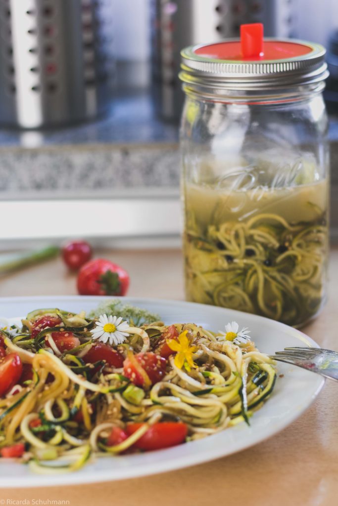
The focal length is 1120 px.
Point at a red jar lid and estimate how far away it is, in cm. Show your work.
Position in the image: (254, 62)
Endpoints: (182, 63), (323, 61)
Size in the image = sqrt((323 - 182)**2 + (63 - 61)**2) = 141 px
Actual size ~ 9.1 cm
Distance from the camera = focal length * actual size / size in the image = 1120 * 9.1 / 141 = 72.3 cm
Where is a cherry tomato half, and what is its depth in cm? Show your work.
Position in the image: (160, 435)
Endpoints: (128, 435), (187, 433)
Size in the image = sqrt((187 - 128)**2 + (435 - 433)**2) = 59 px
Actual size ~ 3.2 cm
Distance from the camera = focal length * actual size / size in the image = 1120 * 3.2 / 59 = 60.7 cm
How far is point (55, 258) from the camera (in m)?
0.93
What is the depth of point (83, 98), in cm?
99.2
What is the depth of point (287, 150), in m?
0.76
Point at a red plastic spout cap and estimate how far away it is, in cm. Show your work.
Position in the image: (252, 40)
Endpoints: (251, 58), (252, 22)
Size in the image = sqrt((252 - 251)**2 + (58 - 22)**2) = 36 px
Actual size ~ 2.3 cm
Distance from the camera = focal length * actual size / size in the image = 1120 * 2.3 / 36 = 71.6 cm
